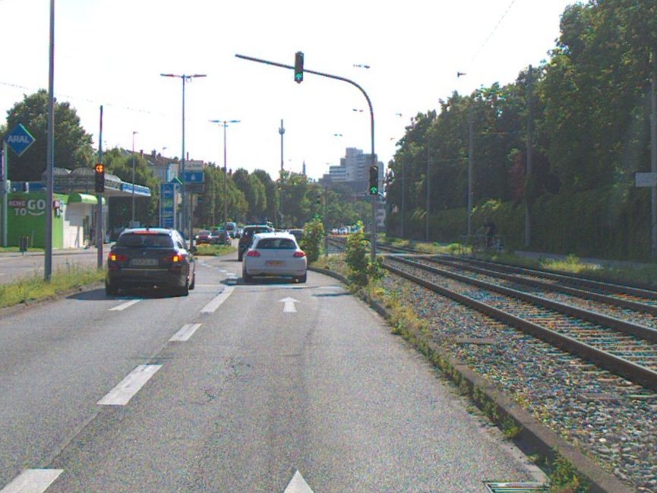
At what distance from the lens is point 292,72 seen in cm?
3654

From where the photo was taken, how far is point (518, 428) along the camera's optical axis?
9.58 metres

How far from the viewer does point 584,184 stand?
63.8 m

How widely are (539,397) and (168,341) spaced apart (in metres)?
7.52

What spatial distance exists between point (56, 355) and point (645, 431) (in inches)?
327

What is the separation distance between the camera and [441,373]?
13925mm

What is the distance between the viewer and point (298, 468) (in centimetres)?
821

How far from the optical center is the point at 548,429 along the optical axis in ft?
30.6

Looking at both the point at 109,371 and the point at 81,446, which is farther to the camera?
the point at 109,371

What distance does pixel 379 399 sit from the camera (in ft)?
38.3

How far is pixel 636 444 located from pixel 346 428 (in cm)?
232

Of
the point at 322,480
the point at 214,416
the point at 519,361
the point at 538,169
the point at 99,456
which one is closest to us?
the point at 322,480

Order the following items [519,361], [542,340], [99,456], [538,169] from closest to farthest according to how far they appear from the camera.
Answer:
[99,456] < [519,361] < [542,340] < [538,169]

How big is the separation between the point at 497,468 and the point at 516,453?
556 mm

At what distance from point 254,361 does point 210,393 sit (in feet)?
9.82

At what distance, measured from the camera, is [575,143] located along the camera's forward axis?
66.9 m

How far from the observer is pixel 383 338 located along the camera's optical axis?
18442 millimetres

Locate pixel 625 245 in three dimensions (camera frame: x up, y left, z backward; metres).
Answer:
(0.05, -12.78, -52.96)

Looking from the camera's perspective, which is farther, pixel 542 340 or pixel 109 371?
pixel 542 340

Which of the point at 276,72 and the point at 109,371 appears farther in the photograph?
the point at 276,72

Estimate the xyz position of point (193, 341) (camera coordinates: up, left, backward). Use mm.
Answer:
(-1313, 1970, -17868)

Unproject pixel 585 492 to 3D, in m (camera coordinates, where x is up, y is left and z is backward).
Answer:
(-1.40, -1.53, -7.33)

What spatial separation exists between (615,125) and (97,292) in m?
37.6
